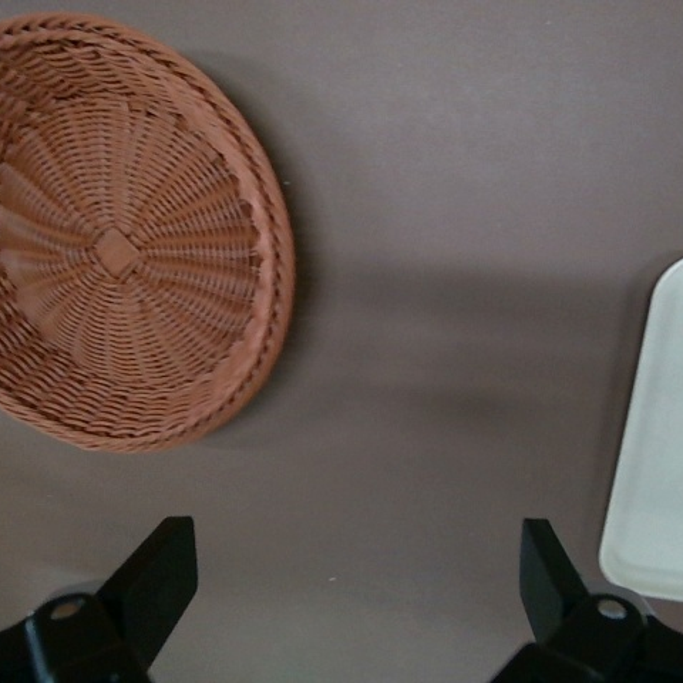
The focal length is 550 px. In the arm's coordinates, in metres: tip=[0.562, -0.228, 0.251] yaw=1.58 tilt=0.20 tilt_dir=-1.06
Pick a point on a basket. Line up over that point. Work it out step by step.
Basket: pixel (101, 228)
Where the gripper would land: (444, 332)
Error right in the image ≈ -0.259 m
Error up in the image ≈ 0.077 m
Image right, in the arm's axes = (cos(yaw), sin(yaw)) = (cos(1.58), sin(1.58)) = (-0.009, 1.000)
Image up, in the arm's axes = (-sin(yaw), cos(yaw)) = (-1.000, -0.009)
Move = error right × image right + error up × image up = -0.259 × (-0.009, 1.000) + 0.077 × (-1.000, -0.009) = (-0.075, -0.260) m
Target = tip + move = (0.562, -0.228) + (-0.075, -0.260) = (0.487, -0.488) m
Length of the move = √((-0.075)² + (-0.260)²) = 0.271 m
Already lined up (within 0.02 m)? 0.271 ≥ 0.02, so no
